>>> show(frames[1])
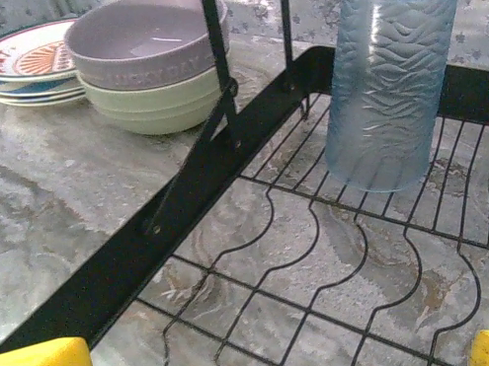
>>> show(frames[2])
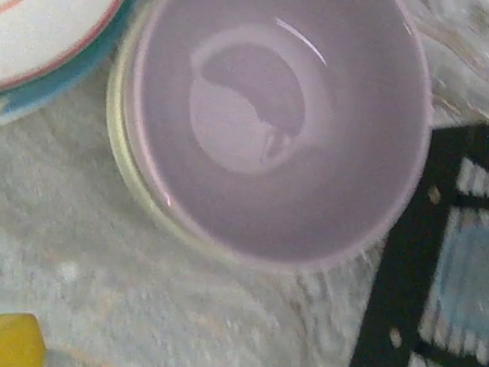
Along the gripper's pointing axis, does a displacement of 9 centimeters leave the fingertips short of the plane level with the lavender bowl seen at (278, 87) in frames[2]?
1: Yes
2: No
1
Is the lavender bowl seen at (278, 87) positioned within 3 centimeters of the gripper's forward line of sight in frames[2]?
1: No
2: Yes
2
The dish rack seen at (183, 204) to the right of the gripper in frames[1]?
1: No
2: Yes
1
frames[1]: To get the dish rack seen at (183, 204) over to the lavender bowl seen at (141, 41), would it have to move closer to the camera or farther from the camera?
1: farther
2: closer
1
